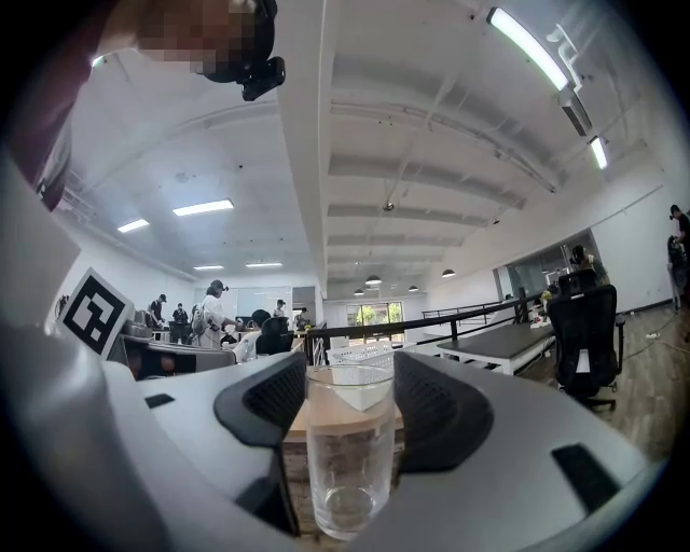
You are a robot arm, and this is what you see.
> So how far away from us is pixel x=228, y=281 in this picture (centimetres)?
554.3
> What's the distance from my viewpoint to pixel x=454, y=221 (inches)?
175.6
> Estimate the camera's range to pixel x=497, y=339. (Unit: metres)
1.174
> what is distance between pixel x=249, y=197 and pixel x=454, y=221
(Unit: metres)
5.624
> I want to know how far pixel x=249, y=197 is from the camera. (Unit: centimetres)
311.3
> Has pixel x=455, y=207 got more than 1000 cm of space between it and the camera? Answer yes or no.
No
